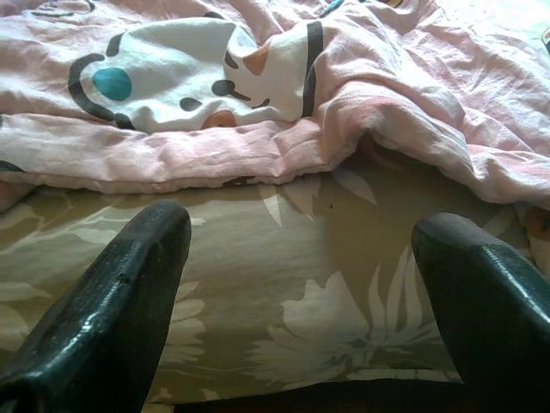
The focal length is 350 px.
### Find the depth of the spot at (370, 54). Answer in mm. Just the number.
225

### Find the depth of the spot at (464, 36). Answer in mm. Just the number.
274

### Find the depth of the spot at (497, 307). Answer in mm. Just the number.
64

